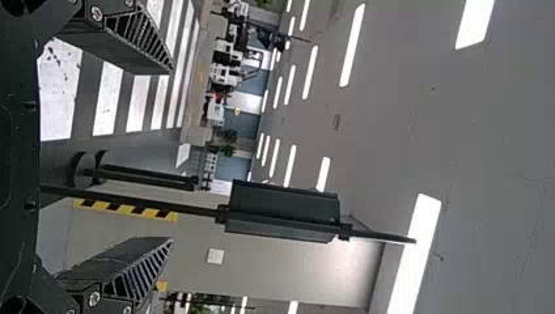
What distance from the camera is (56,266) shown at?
2.008m

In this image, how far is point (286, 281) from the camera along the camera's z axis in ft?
7.992

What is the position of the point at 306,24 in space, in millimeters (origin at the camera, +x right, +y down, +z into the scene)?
(787, -3595, 7715)

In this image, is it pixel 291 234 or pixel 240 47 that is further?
pixel 240 47

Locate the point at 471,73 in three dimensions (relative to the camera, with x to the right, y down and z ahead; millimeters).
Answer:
(1386, -585, 2009)

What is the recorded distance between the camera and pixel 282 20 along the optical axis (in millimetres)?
11257

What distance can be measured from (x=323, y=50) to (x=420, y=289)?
4821 millimetres

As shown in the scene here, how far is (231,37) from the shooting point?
8.141m

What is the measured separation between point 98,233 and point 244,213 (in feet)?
4.259

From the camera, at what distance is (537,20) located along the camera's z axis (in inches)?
63.99

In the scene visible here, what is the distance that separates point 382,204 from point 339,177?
3.753 ft

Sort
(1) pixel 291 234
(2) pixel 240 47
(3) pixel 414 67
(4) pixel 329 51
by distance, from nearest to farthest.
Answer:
(1) pixel 291 234
(3) pixel 414 67
(4) pixel 329 51
(2) pixel 240 47

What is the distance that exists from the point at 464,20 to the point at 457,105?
27.35 inches

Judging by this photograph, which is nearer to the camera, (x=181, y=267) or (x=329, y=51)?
(x=181, y=267)

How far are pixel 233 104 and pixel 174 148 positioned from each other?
6.195 meters

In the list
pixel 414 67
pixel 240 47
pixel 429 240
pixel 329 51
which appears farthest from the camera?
pixel 240 47

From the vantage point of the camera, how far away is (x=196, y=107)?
6.595m

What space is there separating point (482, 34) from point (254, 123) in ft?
32.743

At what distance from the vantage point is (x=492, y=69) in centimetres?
184.0

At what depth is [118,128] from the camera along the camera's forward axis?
2.719 m

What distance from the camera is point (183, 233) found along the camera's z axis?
224.6 centimetres

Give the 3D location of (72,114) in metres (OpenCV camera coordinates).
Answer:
(-1.393, -0.279, 1.904)

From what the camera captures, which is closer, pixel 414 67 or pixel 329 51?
pixel 414 67
